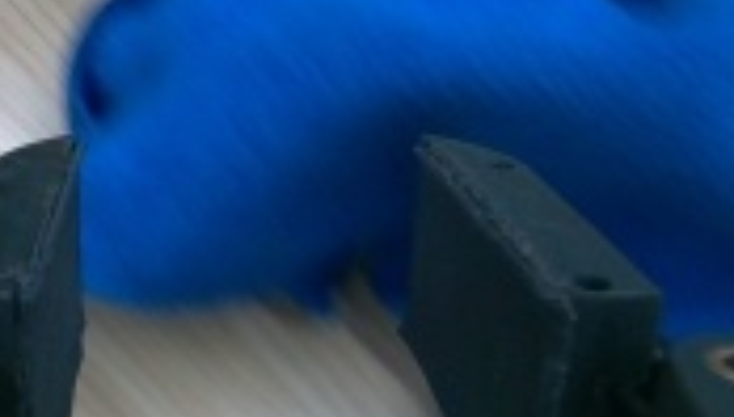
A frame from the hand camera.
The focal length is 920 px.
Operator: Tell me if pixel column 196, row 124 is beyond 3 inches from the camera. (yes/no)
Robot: yes
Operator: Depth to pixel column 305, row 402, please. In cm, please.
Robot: 18.8
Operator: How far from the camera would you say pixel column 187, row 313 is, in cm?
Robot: 19.4
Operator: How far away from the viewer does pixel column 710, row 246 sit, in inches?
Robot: 7.1
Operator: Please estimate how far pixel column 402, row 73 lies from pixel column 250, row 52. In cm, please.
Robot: 2.7
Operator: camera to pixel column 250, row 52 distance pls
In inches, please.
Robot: 6.4
